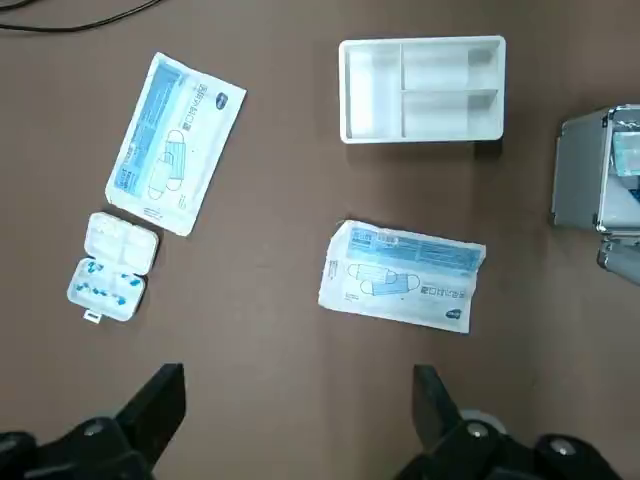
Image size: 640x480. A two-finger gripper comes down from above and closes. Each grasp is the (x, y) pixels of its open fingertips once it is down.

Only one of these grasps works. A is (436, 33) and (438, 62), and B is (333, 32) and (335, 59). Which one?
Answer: A

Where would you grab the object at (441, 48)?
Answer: [[390, 110], [410, 108]]

